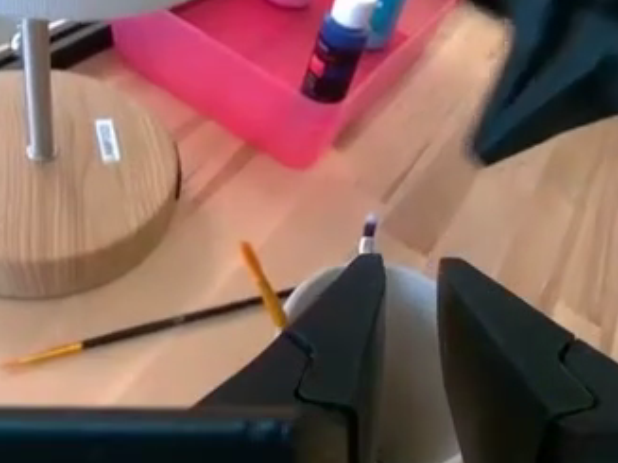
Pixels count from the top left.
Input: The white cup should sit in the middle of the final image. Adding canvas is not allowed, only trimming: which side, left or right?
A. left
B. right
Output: A.
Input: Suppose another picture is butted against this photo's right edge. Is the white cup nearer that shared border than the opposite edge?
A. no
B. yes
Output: B.
